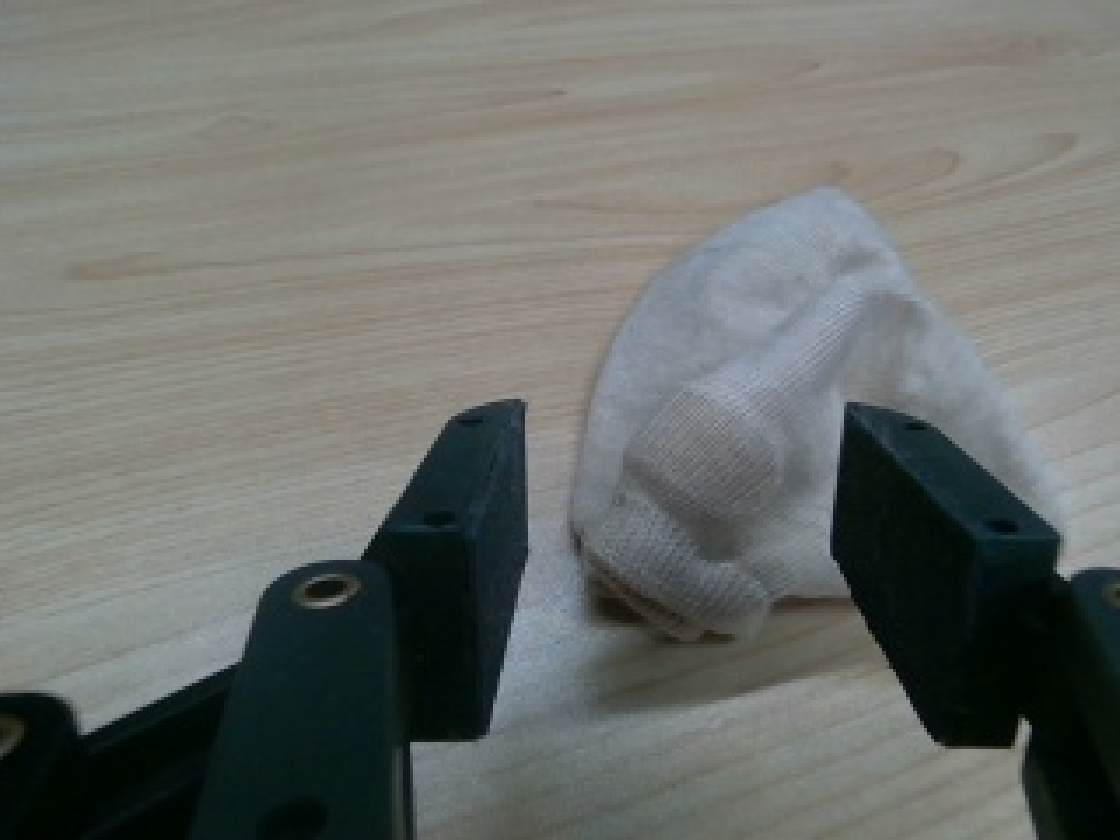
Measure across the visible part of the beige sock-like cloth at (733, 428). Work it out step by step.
Physical size ≈ 7.9 cm
Edge pixels: (575, 486), (970, 344)
Apparent size = sqrt((970 - 575)^2 + (486 - 344)^2) = 420 px
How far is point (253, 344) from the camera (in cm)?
17.3
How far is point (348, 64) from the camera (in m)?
0.25
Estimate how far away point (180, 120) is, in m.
0.22
